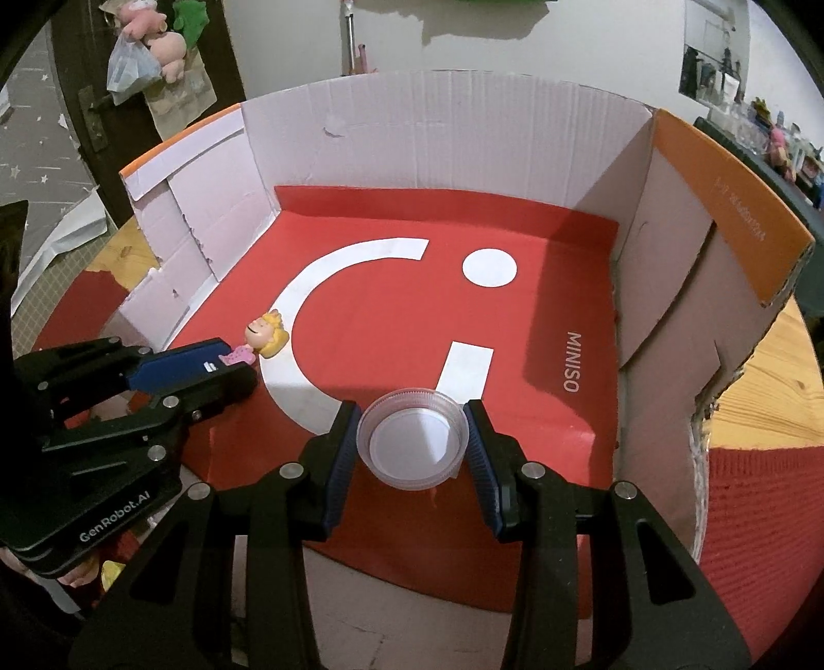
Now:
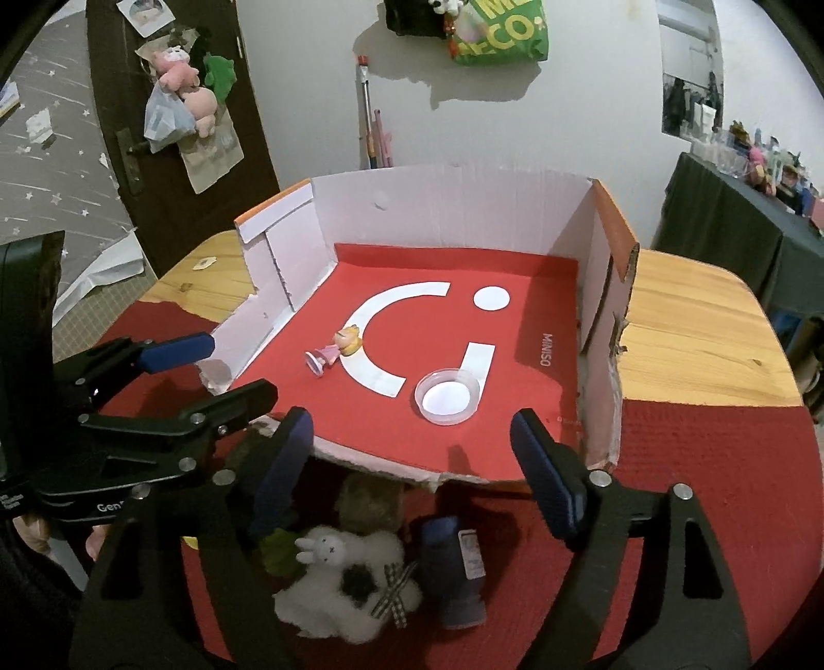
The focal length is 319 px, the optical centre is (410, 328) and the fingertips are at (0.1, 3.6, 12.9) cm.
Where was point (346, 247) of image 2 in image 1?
[289, 190]
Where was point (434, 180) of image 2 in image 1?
[410, 93]
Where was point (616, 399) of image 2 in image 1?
[700, 494]
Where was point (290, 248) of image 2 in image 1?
[208, 199]
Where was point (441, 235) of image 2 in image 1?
[418, 172]
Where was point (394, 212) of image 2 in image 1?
[353, 140]
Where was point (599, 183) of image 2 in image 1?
[668, 115]
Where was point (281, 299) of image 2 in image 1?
[199, 269]
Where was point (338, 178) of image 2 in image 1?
[277, 97]
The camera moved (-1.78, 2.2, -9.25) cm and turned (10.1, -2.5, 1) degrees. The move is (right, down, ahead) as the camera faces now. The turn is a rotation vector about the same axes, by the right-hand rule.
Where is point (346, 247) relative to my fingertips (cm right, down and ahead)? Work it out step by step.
Match in image 1: (289, 190)
Lens distortion: too large to triangulate
Depth ≈ 33.9 cm
Right of the camera ≈ -7.1 cm
Down from the camera ≈ -8.9 cm
Offset = (right, down, depth) - fingertips = (-7.1, -8.9, 33.9) - (0.1, 3.6, 12.9) = (-7.2, -12.5, 21.0) cm
Between the fingers? no
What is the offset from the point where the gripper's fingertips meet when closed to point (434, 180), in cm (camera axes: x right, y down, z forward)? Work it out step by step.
Match in image 1: (410, 93)
Lens distortion: too large to triangulate
Depth ≈ 26.3 cm
Right of the camera ≈ 2.1 cm
Down from the camera ≈ -13.2 cm
Offset = (right, down, depth) - fingertips = (2.1, -13.2, 26.3) - (0.1, 3.6, 12.9) = (2.0, -16.8, 13.4) cm
Between the fingers? no
